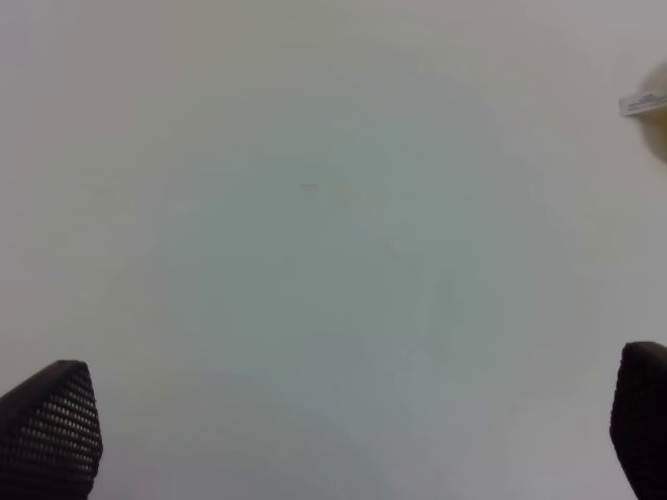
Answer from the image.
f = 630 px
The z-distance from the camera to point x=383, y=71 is 20.5 in.
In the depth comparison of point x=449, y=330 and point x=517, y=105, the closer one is point x=449, y=330.
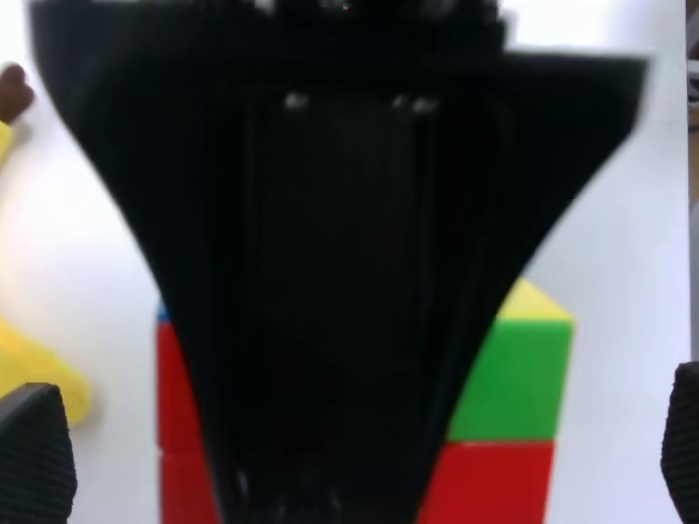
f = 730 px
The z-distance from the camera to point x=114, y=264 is 15.0 in.
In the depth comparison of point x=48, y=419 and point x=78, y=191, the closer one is point x=48, y=419.
